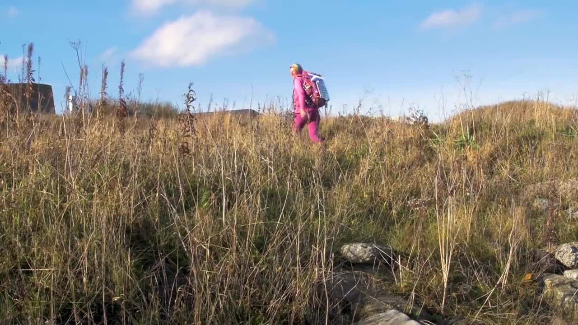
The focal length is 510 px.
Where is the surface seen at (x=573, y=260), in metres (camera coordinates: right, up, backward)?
(1.85, -0.64, -3.35)

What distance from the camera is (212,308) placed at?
7.91 ft

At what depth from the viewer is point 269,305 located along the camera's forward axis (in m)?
2.56

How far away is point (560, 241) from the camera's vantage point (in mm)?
3811

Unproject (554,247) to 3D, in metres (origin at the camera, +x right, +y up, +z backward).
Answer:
(1.83, -0.58, -3.54)

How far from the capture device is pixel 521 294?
298 centimetres

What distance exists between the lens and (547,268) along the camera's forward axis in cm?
332

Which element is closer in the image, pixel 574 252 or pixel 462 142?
pixel 574 252

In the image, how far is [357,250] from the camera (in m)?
3.31

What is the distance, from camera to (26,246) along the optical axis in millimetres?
2732

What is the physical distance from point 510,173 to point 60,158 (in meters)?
4.49

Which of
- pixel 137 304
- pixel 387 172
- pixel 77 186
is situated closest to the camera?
pixel 137 304

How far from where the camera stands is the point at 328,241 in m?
3.29

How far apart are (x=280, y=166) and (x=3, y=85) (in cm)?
240

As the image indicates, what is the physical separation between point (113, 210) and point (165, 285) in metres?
0.59

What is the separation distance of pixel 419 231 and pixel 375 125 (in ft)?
12.1

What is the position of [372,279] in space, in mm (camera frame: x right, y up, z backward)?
(494, -689, -3039)

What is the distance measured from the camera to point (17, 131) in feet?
12.9

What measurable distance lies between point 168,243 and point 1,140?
1.84 metres

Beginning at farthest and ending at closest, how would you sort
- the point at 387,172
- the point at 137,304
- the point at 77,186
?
the point at 387,172 → the point at 77,186 → the point at 137,304

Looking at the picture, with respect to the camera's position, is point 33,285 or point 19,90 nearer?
point 33,285

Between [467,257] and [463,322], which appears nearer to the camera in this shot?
[463,322]

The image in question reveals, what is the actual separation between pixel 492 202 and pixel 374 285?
1939 millimetres
